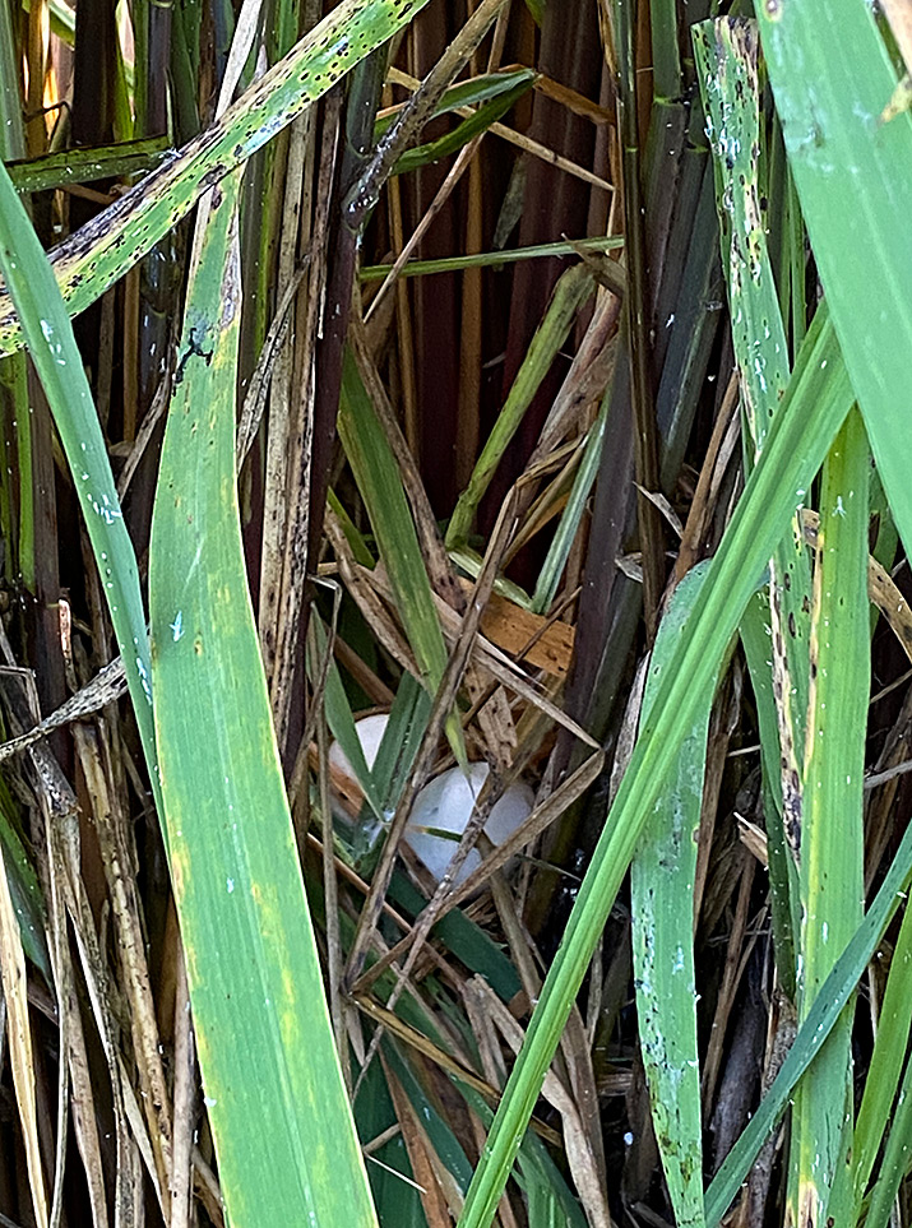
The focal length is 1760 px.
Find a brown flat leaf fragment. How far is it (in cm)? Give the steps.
Pixel: (524, 630)
Opposite edges: (462, 583), (569, 661)
Span in the image = √((569 − 462)² + (661 − 583)²) = 132 px
Actual span ≈ 3.7 cm
Depth = focal length × actual span ÷ span in the image = 1760 × 3.7 ÷ 132 = 49.3 cm
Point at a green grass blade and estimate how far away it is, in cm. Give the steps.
Pixel: (762, 404)
Opposite edges: (731, 22), (792, 994)
Span in the image = √((792 − 731)² + (994 − 22)²) = 974 px
Actual span ≈ 18.3 cm
Depth = focal length × actual span ÷ span in the image = 1760 × 18.3 ÷ 974 = 33.1 cm
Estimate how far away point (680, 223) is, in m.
0.396
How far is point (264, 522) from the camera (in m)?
0.391
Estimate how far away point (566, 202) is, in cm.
49.1
